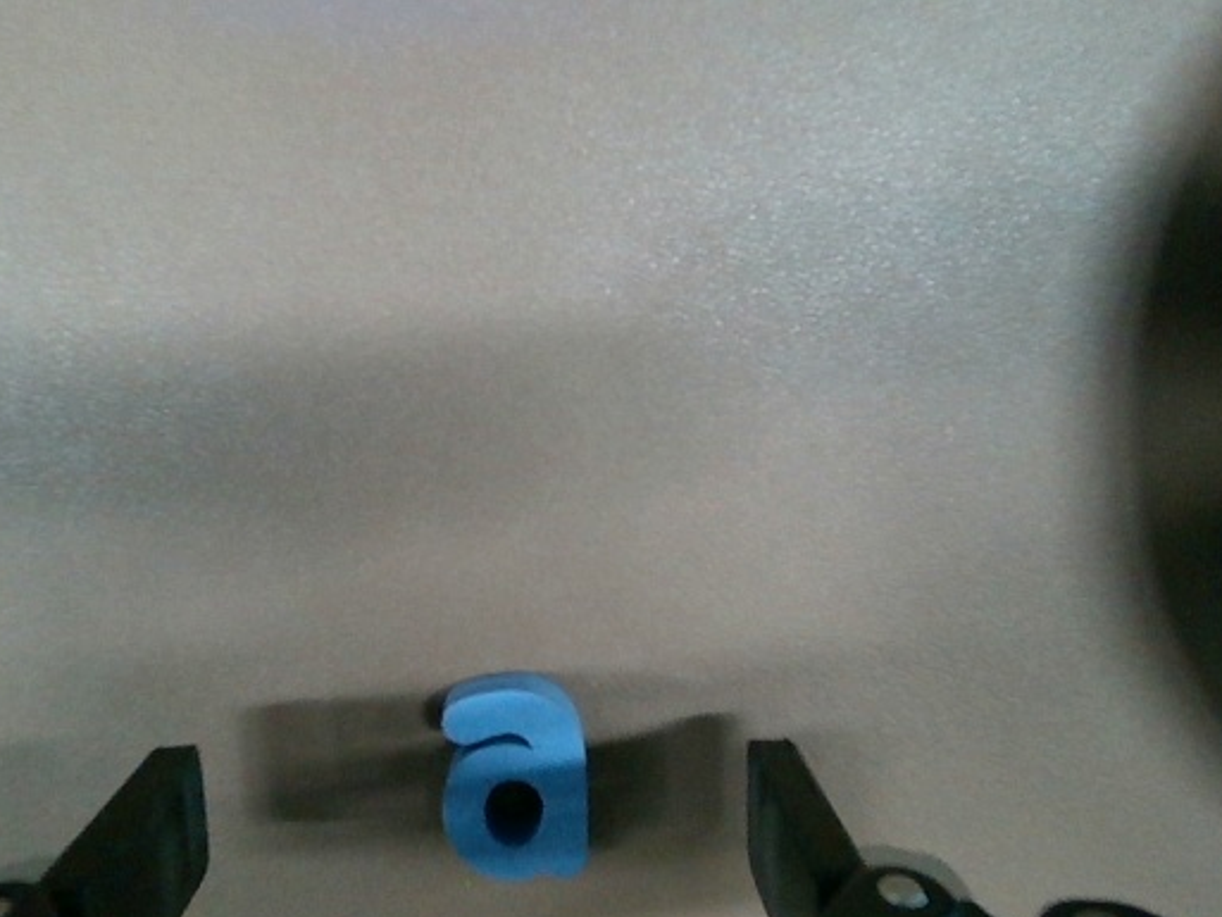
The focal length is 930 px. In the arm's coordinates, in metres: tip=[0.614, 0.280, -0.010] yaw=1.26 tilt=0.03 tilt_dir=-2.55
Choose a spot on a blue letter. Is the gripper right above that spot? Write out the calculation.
Blue letter: pixel (515, 796)
Where the gripper would land: (478, 755)
Gap right in the image ≈ 0.008 m
Gap up in the image ≈ -0.004 m
Image right, in the arm's axes = (cos(yaw), sin(yaw)) = (cos(1.26), sin(1.26)) = (0.306, 0.952)
Image up, in the arm's axes = (-sin(yaw), cos(yaw)) = (-0.952, 0.306)
Move = gap right × image right + gap up × image up = 0.008 × (0.306, 0.952) + (-0.004) × (-0.952, 0.306) = (0.006, 0.006) m
New position = tip + move = (0.614, 0.280) + (0.006, 0.006) = (0.620, 0.286) m
Length of the move = √(0.006² + 0.006²) = 0.008 m
Lined up (within 0.02 m)? 0.008 < 0.02, so yes
